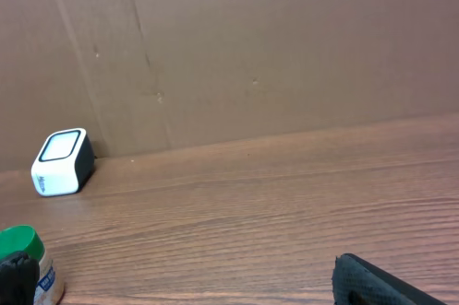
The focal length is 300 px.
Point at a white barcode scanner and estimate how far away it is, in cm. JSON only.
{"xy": [63, 167], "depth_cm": 54.3}
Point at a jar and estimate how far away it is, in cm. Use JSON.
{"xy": [18, 238], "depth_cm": 31.1}
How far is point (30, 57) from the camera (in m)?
0.616
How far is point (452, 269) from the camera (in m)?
0.270
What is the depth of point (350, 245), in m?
0.319
